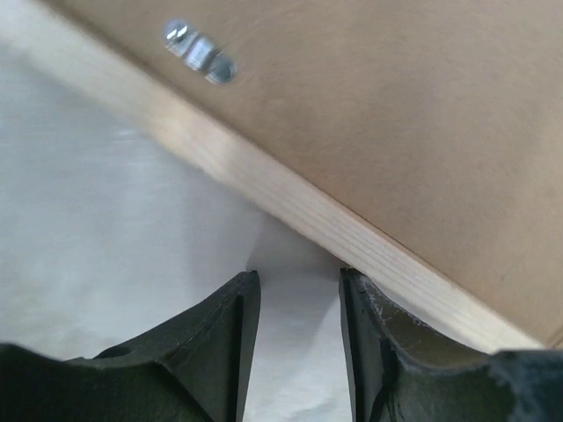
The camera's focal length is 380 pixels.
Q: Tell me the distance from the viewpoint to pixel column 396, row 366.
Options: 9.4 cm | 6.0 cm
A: 6.0 cm
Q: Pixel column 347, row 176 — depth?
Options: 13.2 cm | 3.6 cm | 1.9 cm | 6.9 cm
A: 13.2 cm
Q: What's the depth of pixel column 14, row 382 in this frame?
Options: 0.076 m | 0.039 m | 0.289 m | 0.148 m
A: 0.039 m
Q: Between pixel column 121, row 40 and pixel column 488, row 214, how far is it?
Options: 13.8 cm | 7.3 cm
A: 13.8 cm
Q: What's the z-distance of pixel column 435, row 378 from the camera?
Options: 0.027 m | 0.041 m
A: 0.041 m
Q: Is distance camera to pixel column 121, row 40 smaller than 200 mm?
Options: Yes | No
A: Yes
